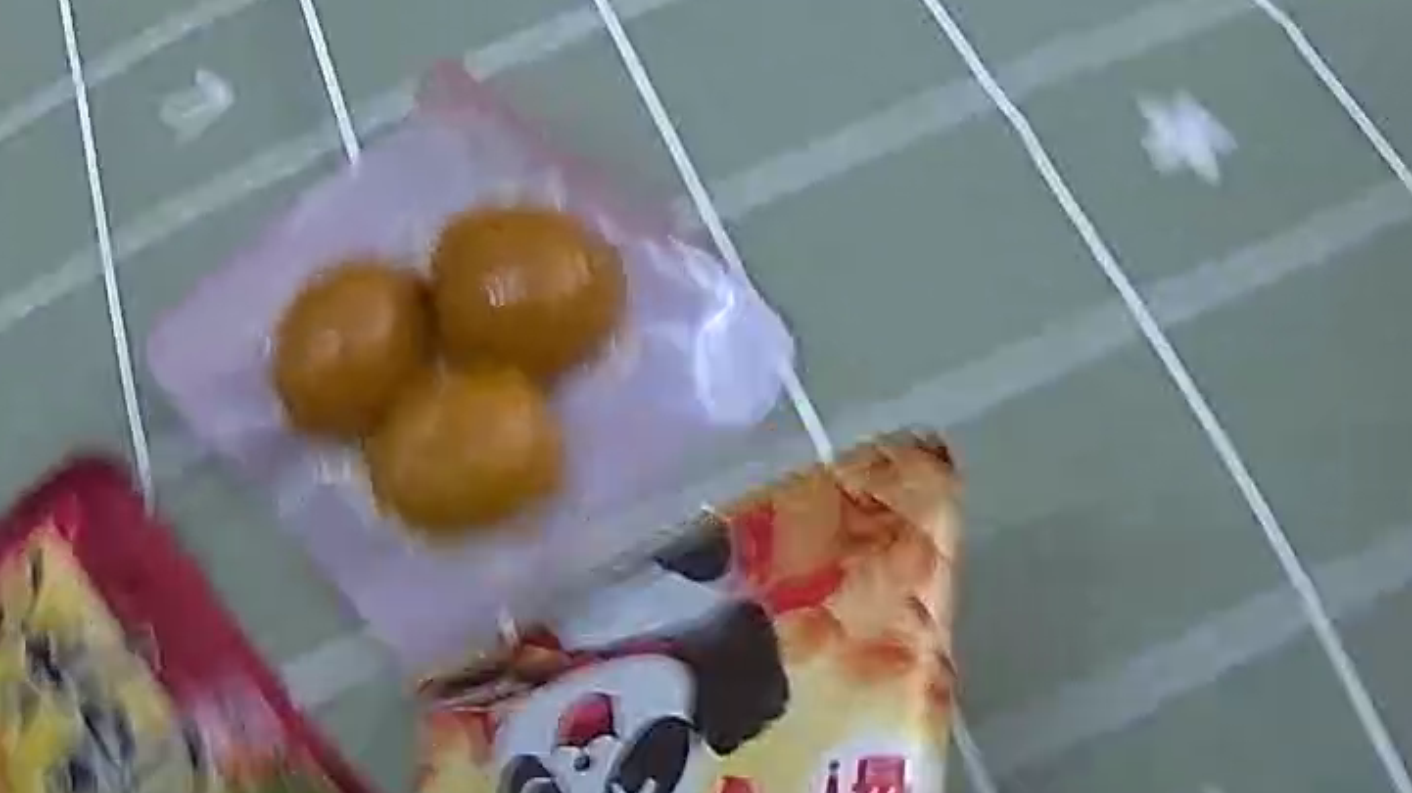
I'm wondering whether the candy bag at <700, 359> is less wide than 0.1m.
(A) No
(B) Yes
Answer: (B)
How far back from the lens is the biscuit packet at <700, 774>?
(A) 0.181m
(B) 0.122m
Answer: (B)
I'd like the distance from the camera to the candy bag at <700, 359>.
(A) 0.041m
(B) 0.216m
(C) 0.124m
(D) 0.071m
Answer: (B)
